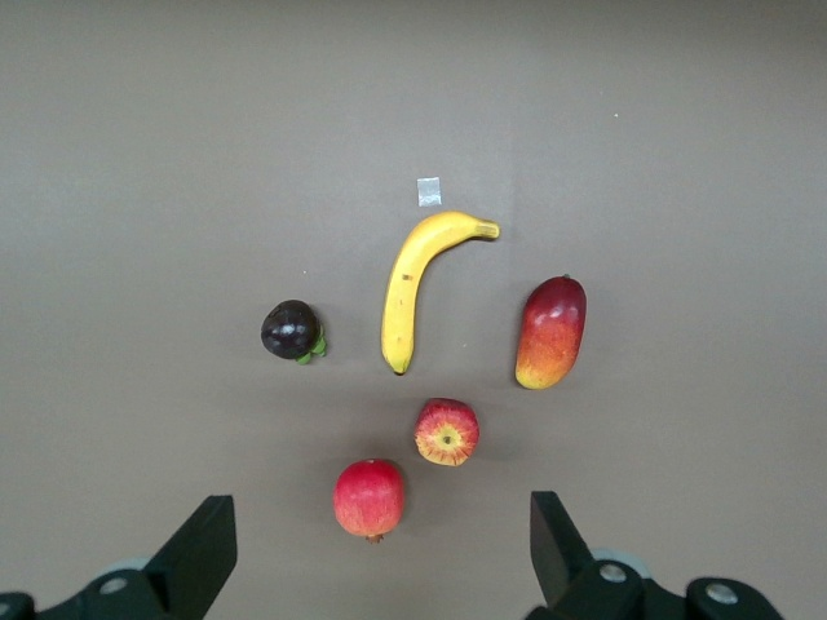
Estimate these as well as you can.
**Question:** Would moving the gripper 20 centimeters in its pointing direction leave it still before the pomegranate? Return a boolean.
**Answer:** true

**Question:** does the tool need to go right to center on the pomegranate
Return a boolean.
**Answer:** false

